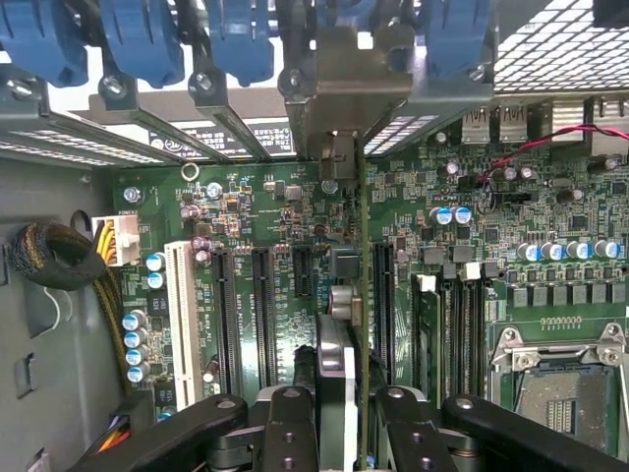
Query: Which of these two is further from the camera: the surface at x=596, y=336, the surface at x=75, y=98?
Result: The surface at x=596, y=336.
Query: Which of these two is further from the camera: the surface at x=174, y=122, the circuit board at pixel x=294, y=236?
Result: The circuit board at pixel x=294, y=236.
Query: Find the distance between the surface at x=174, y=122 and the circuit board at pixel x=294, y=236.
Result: 0.101 metres.
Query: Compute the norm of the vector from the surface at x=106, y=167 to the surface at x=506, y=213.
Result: 0.201 metres.
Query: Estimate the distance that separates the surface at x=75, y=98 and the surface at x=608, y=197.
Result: 0.236 metres.
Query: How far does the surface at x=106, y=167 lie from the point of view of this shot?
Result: 0.186 metres.
